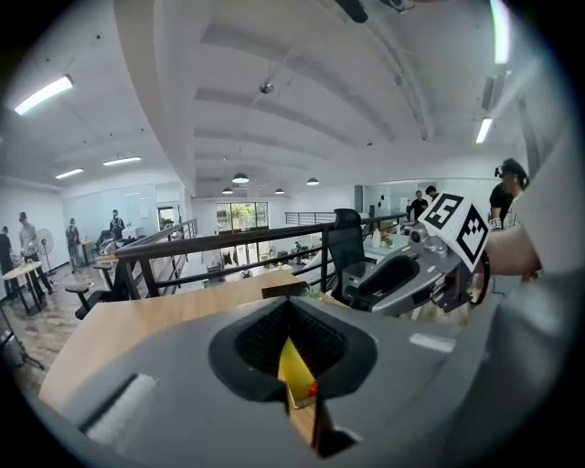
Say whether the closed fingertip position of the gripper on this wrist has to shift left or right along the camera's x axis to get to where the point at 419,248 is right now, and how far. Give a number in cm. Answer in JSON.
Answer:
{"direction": "right", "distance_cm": 17.8}

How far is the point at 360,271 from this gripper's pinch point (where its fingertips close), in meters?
1.06

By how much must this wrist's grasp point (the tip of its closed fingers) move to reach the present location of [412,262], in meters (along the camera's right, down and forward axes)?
(0.172, -0.009, 0.053)

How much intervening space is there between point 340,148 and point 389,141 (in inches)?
78.22

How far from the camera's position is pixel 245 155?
16.559 feet

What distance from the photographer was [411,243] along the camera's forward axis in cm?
17.8

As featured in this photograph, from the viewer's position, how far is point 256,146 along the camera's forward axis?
447.3 cm

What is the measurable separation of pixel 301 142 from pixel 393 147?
3.52 m

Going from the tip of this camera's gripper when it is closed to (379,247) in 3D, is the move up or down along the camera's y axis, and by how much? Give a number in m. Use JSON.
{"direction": "down", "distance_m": 0.100}

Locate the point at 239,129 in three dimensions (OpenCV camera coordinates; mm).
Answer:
(-1514, -3096, 3437)

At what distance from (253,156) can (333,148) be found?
331.2 cm

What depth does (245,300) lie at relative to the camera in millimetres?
599

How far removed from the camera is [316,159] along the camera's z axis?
5.96 meters

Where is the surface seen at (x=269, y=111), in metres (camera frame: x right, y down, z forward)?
(-0.543, -3.082, 2.813)

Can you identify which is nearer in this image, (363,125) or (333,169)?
(363,125)

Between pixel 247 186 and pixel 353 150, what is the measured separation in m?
5.38

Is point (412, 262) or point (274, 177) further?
point (274, 177)

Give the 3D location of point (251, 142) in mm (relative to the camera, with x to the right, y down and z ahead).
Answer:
(-1330, -3113, 4162)

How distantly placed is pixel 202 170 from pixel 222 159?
1.40 meters

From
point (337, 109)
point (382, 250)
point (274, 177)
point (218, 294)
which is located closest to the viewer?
point (218, 294)

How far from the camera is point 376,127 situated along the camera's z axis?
3096mm

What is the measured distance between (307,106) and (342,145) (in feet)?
8.83

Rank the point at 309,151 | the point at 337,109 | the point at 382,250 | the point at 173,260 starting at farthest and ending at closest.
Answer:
the point at 309,151
the point at 337,109
the point at 173,260
the point at 382,250

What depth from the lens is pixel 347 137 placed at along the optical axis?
168.91 inches

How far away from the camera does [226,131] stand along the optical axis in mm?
3383

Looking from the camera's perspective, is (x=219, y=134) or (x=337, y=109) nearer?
(x=337, y=109)

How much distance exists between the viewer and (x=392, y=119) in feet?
8.96
